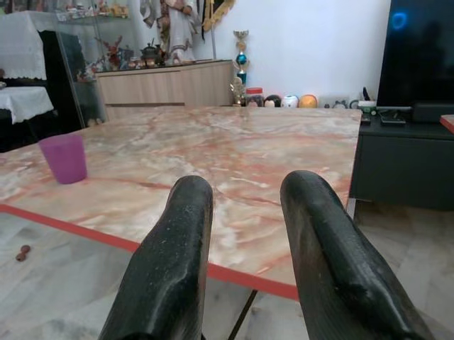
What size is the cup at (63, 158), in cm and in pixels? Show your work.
Physical size ≈ 9.8 cm
Endpoints: (59, 135), (68, 183)
Apparent size = √((68 − 59)² + (183 − 135)²) = 49 px
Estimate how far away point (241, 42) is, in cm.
172.2
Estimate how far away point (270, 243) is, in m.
0.334
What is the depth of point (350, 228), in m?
0.071
